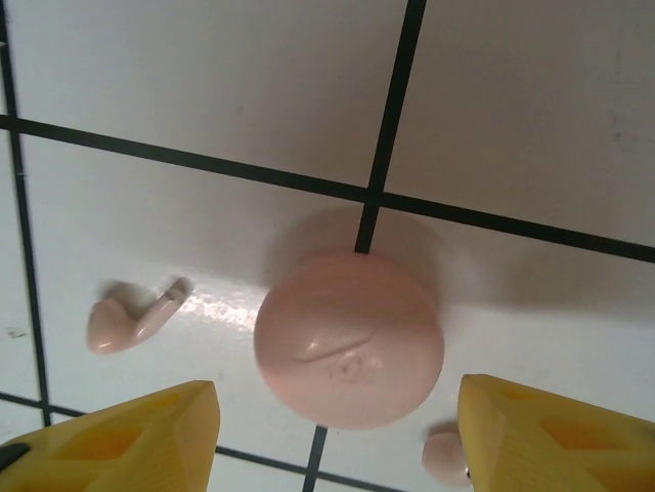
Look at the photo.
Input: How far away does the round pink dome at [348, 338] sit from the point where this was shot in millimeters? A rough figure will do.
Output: 97 mm.
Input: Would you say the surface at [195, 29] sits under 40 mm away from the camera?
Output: Nope.
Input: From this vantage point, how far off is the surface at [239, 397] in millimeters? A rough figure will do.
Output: 132 mm.
